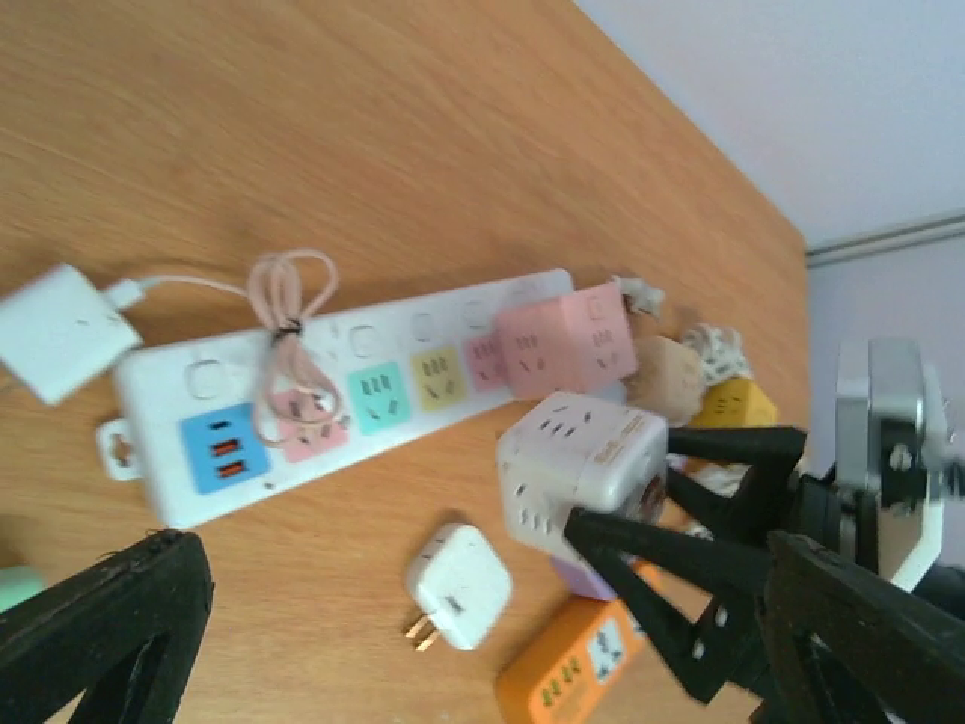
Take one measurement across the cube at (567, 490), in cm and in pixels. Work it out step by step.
Actual size ≈ 7.2 cm
Edge pixels: (542, 551), (606, 401)
Size in the image = √((606 − 542)² + (551 − 401)²) = 163 px
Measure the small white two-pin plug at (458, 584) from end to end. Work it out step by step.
Actual size ≈ 7.3 cm
Edge pixels: (457, 648), (460, 523)
Size in the image = √((460 − 457)² + (648 − 523)²) = 125 px
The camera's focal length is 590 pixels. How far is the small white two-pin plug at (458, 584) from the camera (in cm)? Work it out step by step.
Distance from the camera = focal length × actual size / size in the image = 590 × 7.3 / 125 = 34.5 cm
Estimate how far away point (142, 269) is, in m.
0.276
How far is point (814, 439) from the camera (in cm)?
80.8
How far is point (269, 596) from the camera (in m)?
0.295
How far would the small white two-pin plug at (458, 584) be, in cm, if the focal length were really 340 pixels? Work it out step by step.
Distance from the camera = focal length × actual size / size in the image = 340 × 7.3 / 125 = 19.9 cm
